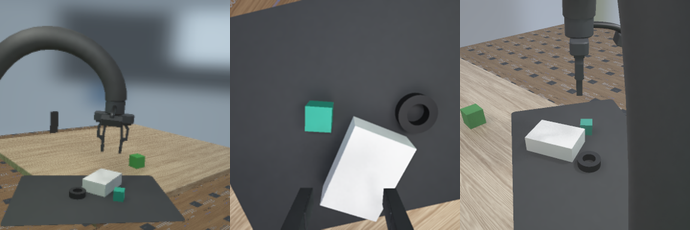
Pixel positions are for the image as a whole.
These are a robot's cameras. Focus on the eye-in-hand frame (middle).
Query: Please report the distance between the lens and the box at (365, 169). Measure in centimeters. Answer in JSON.
Result: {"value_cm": 24.8}
Query: What's the distance from my viewpoint to the point at (327, 145)? Measure in centimeters. Answer in JSON.
Result: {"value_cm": 28.6}
Query: What is the distance between the block at (318, 116) and the box at (365, 169), measured point to point? Measure in centimeters. Answer in JSON.
Result: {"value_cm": 9.6}
Query: How far away from the viewer does the block at (318, 116) sit? Measure in centimeters. Answer in JSON.
Result: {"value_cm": 23.7}
Query: Judging from the image, how far is the point at (447, 0) from the point at (261, 125)? Measure in centimeters. Answer in JSON.
Result: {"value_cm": 30.6}
Query: Is the point at (252, 87) in excess of 40 cm from the lens? Answer in JSON.
Result: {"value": false}
Query: Guess how far the point at (419, 221) is from the lens. Measure in centimeters. Answer in JSON.
Result: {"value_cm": 33.2}
Query: Estimate the camera's range to the point at (447, 0). Measure in centimeters. Answer in JSON.
Result: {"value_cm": 22.8}
